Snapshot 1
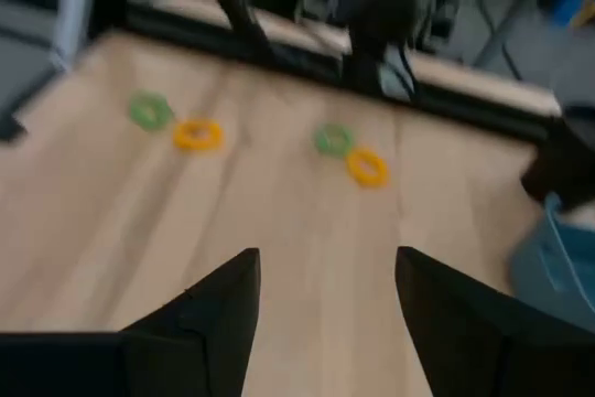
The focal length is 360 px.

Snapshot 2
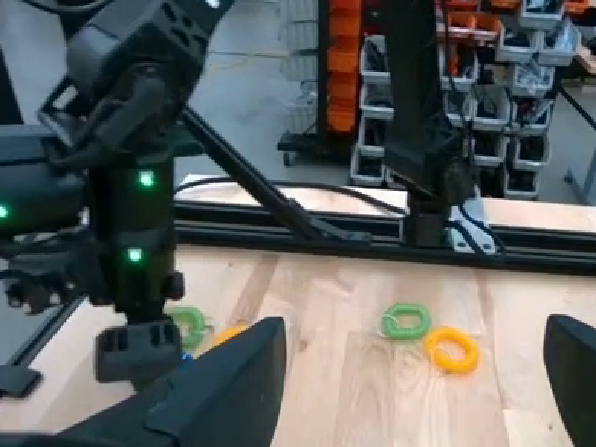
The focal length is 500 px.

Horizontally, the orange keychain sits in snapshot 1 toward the left.
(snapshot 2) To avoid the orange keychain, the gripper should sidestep left.
